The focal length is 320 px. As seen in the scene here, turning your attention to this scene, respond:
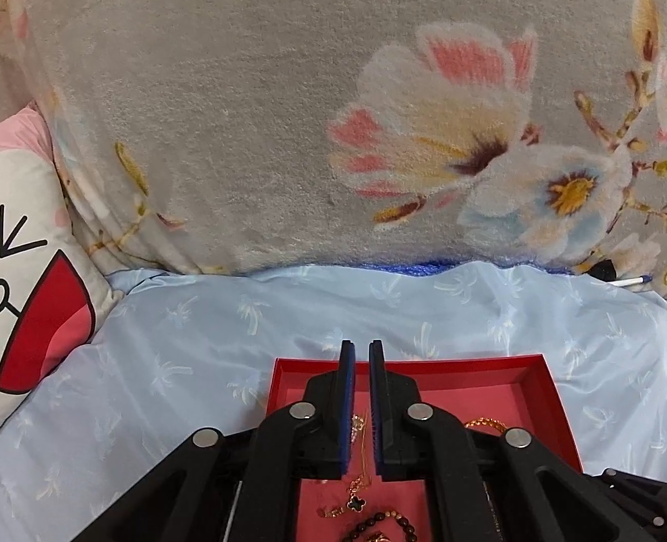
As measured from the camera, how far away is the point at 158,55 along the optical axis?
193 millimetres

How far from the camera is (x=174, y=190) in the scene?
11.89 inches

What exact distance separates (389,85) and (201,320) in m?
0.30

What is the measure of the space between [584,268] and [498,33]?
0.37 metres

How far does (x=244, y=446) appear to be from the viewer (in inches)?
2.80

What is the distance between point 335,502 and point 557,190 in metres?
0.37

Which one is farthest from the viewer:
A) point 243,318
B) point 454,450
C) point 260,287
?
point 260,287

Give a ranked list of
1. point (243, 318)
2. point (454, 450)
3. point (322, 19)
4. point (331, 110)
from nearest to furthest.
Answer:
point (454, 450), point (322, 19), point (331, 110), point (243, 318)

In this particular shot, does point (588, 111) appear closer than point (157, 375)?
Yes

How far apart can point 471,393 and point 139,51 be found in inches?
17.30

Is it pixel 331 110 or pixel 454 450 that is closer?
pixel 454 450

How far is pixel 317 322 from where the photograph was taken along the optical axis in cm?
31.9

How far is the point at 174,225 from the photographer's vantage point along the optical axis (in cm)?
33.8

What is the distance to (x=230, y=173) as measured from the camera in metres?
0.29

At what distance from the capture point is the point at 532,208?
0.29 m

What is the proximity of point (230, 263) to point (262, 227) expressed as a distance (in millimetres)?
75

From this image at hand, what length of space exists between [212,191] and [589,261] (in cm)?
50.9

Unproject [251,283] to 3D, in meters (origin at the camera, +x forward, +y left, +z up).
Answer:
(0.369, 0.098, -0.015)

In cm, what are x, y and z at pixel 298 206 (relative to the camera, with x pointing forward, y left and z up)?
(31.9, 3.6, 6.6)

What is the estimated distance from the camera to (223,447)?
0.07 meters

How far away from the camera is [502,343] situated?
27.6cm

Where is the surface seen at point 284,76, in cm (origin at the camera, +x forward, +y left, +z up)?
(21.5, 4.2, 15.3)

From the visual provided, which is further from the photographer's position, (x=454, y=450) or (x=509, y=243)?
(x=509, y=243)
